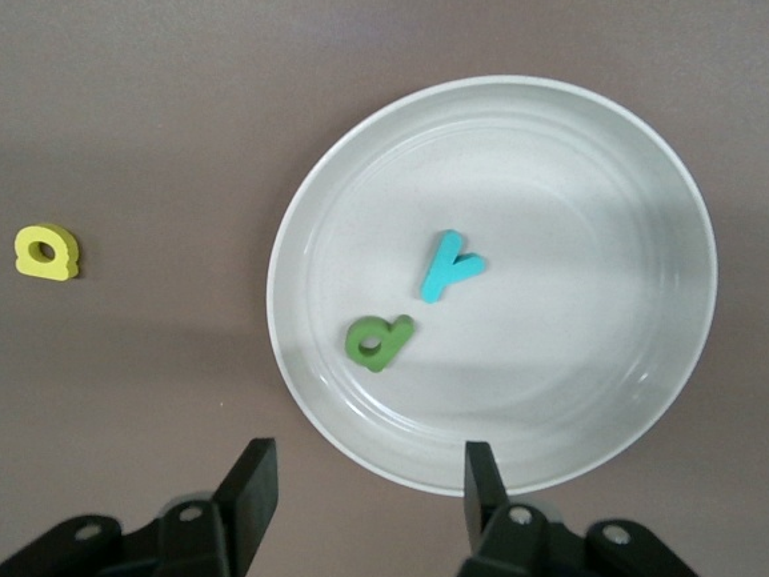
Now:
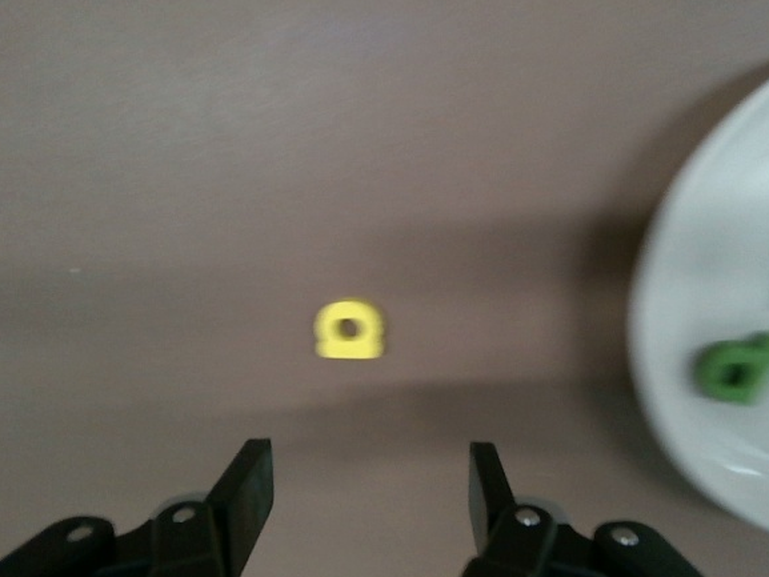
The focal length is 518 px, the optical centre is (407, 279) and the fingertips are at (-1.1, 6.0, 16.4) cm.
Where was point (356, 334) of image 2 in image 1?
[52, 257]
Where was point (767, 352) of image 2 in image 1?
[396, 331]
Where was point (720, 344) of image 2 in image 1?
[369, 319]
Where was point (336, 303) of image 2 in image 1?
[34, 226]
